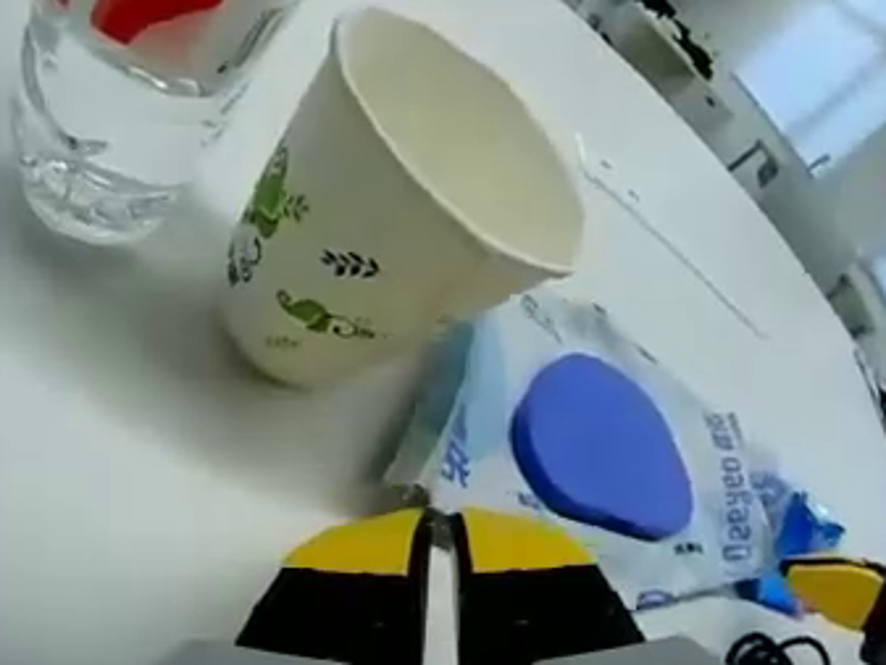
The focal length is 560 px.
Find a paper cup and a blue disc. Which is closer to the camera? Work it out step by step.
Paper cup: at (416, 201), depth ≈ 9.1 cm
Blue disc: at (592, 442), depth ≈ 19.4 cm
Compare the depths: 9.1 < 19.4
Answer: paper cup
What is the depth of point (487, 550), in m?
0.09
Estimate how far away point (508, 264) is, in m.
0.10
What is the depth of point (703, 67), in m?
3.13
